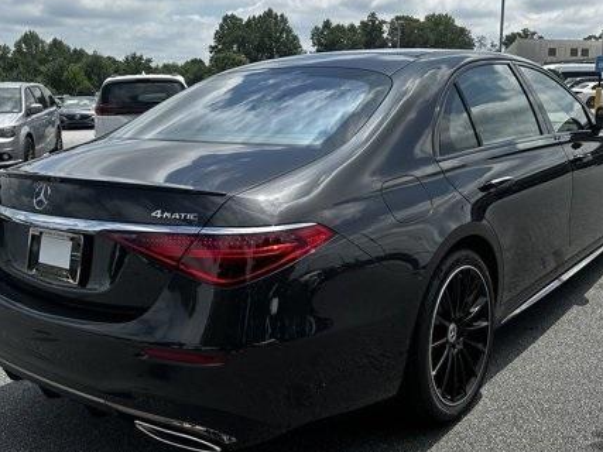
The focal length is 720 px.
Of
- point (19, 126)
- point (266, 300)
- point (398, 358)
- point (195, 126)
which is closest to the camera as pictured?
point (266, 300)

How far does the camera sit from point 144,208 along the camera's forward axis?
2419 millimetres

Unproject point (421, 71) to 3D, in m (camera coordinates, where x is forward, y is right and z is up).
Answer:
(3.33, 0.56, 0.72)

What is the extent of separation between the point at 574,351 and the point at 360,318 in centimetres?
193

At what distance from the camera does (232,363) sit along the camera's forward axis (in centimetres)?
226

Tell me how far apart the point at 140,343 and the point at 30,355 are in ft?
1.92

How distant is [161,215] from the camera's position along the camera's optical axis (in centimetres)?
238

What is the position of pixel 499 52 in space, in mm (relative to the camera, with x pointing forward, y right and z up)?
(4172, 1155, 1011)

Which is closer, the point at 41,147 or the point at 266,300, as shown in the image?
the point at 266,300

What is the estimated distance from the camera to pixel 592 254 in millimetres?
4791

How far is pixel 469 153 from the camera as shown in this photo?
130 inches

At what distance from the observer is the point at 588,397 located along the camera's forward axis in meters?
3.36

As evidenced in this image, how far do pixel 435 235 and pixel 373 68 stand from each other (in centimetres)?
99

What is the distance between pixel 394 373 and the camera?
8.97ft

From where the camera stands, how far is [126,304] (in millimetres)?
2414

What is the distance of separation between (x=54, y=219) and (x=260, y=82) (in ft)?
4.61

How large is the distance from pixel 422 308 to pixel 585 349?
1.61 meters

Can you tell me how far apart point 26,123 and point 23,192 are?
10507 mm

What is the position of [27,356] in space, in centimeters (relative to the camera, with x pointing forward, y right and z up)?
(268, -100, -48)

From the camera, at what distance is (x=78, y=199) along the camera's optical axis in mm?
2569

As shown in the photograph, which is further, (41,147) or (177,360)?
(41,147)

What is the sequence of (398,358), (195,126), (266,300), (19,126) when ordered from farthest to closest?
1. (19,126)
2. (195,126)
3. (398,358)
4. (266,300)
